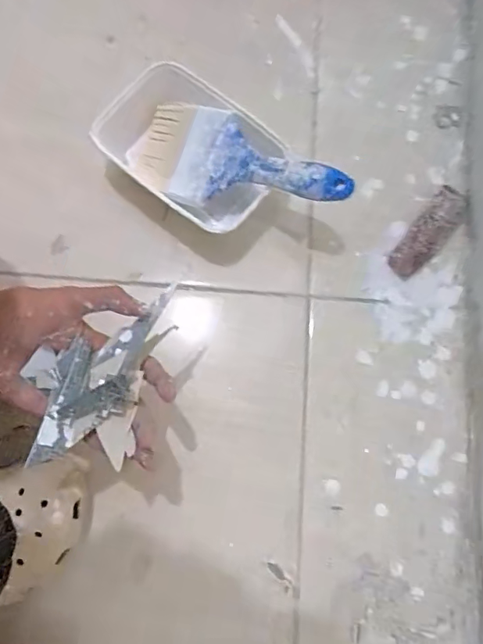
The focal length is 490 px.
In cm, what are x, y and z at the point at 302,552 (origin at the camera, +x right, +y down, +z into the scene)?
(5.5, 20.6, 43.8)

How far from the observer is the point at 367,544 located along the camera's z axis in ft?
1.45

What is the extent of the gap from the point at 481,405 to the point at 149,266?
0.36 metres

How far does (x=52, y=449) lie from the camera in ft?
1.13

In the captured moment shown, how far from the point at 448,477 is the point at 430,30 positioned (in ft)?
1.62

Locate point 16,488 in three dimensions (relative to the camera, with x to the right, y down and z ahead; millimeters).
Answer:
(-184, 136, 401)

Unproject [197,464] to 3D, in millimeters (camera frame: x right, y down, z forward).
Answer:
(-41, 131, 451)

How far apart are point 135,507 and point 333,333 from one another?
247 mm

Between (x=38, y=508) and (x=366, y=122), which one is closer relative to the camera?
(x=38, y=508)

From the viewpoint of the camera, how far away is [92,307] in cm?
34.8

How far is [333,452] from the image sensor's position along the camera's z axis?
461mm

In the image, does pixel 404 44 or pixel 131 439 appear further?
pixel 404 44

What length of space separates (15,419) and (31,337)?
0.12m

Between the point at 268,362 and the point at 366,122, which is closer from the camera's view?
the point at 268,362

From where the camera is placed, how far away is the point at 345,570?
436 mm

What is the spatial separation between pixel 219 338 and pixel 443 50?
42.4cm

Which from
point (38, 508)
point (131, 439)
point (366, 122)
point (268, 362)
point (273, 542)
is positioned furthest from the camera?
point (366, 122)

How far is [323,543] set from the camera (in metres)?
0.44

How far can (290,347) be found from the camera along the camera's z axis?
0.49m

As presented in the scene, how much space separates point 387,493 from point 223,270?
0.27 m

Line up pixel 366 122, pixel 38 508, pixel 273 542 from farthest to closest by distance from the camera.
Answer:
pixel 366 122 > pixel 273 542 > pixel 38 508

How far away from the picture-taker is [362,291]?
1.638ft

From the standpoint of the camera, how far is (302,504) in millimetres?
449
